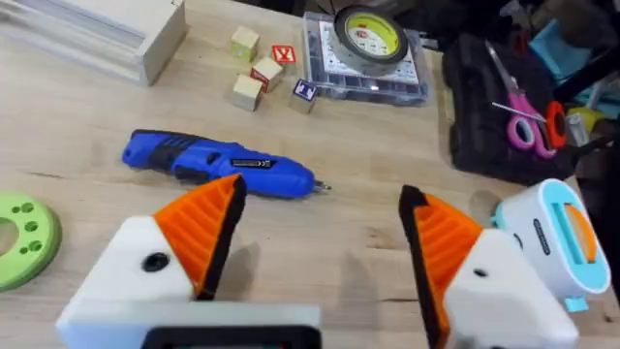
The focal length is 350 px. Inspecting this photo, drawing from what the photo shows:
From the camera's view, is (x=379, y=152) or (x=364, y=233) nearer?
(x=364, y=233)

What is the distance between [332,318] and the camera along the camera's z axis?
0.380 meters

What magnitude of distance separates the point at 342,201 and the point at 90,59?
34.6 cm

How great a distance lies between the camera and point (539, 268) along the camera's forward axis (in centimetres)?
41.0

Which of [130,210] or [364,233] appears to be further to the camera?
[364,233]

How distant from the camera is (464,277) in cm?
13.4

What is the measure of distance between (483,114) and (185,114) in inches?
15.61

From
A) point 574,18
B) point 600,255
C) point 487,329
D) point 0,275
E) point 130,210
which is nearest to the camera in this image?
point 487,329

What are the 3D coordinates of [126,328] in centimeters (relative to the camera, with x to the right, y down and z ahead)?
(-5.6, 4.7, 10.5)

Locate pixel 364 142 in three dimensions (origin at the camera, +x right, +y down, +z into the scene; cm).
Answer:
(7.0, -3.8, 49.3)

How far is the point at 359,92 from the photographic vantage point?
494mm

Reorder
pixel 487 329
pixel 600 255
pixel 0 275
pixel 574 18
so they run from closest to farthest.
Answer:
pixel 487 329
pixel 0 275
pixel 600 255
pixel 574 18

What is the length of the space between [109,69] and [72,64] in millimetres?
45

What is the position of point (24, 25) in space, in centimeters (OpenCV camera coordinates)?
(-33.9, -16.8, 41.5)

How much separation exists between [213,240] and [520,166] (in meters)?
0.467

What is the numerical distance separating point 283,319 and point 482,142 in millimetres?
442

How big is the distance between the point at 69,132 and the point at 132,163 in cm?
8.6

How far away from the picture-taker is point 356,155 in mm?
479

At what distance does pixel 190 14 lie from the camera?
503 mm

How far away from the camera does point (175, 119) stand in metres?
0.428

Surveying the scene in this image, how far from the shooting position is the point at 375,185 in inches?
18.39

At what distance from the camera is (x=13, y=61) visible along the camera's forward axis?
402mm
